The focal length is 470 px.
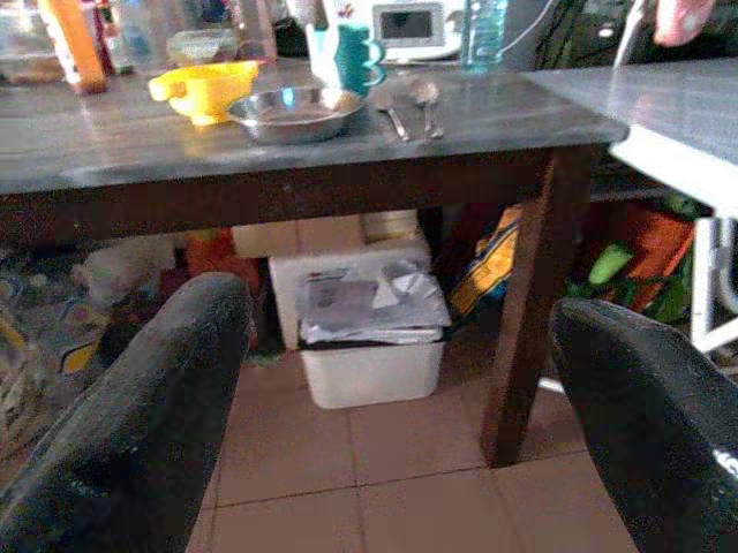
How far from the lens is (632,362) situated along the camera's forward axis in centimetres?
7.4

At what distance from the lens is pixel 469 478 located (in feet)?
3.070

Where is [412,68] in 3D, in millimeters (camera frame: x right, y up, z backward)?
(70, 358, -810)

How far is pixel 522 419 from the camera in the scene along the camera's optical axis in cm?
87.3

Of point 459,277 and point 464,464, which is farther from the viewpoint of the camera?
point 459,277

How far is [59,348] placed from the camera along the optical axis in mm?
1012

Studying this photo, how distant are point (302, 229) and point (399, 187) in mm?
555

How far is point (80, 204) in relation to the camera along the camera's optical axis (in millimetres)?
488

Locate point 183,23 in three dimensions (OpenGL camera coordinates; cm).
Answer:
(-38.7, 51.6, -95.5)

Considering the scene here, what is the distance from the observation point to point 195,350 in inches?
2.86

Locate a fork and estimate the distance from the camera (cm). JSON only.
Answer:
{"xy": [392, 116], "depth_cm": 56.3}

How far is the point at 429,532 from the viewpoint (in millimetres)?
855

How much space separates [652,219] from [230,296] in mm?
1119

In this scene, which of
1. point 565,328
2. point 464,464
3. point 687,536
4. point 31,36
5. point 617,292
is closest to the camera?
point 687,536

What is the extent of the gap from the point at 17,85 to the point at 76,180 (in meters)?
0.521

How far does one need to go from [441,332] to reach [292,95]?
55.7 cm

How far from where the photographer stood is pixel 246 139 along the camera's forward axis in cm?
52.3

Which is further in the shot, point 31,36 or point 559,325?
point 31,36
